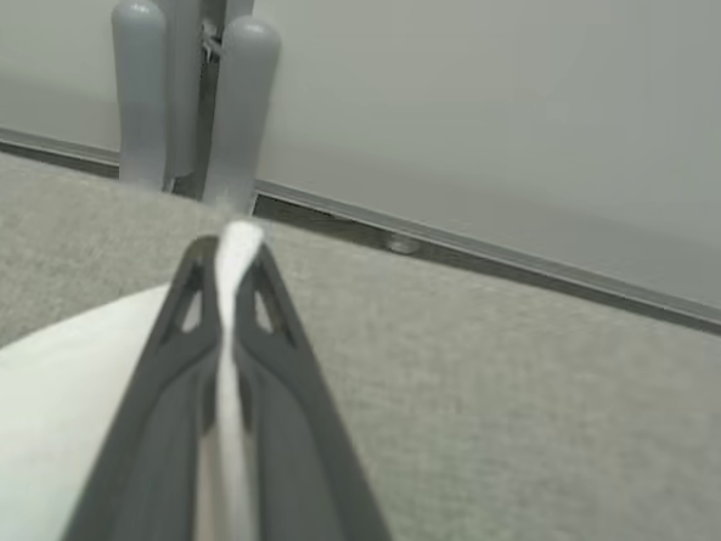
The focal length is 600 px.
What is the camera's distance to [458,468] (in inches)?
5.80

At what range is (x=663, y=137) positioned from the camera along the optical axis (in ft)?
1.389

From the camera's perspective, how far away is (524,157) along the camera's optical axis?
0.432 metres

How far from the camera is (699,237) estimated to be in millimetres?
490

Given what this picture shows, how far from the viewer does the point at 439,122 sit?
41.5 cm

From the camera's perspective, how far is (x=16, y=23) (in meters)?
0.359

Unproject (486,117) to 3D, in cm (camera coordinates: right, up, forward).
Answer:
(8.1, 10.2, 41.3)

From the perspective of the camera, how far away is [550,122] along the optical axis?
1.358 feet

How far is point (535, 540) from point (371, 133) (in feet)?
1.057

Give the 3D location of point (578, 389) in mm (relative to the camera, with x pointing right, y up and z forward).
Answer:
(55, -30, 174)

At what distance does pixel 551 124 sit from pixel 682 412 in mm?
272

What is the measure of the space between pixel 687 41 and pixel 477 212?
0.531ft

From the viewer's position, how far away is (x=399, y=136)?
425 millimetres

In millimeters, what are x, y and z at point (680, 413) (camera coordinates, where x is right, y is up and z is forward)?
(83, -37, 180)

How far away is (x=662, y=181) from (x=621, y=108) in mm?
71

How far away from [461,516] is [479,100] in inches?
12.40

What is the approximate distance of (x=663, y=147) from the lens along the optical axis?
429mm
